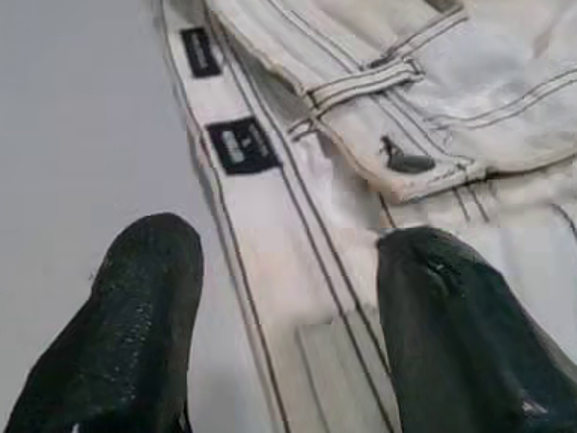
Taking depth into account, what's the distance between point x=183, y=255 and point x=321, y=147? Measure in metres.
0.158
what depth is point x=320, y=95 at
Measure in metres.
0.259
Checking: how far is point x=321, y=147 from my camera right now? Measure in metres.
0.239
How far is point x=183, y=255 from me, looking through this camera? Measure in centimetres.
8.7
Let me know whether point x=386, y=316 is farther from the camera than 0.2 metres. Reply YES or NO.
NO
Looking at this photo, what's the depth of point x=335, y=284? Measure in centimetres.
18.9
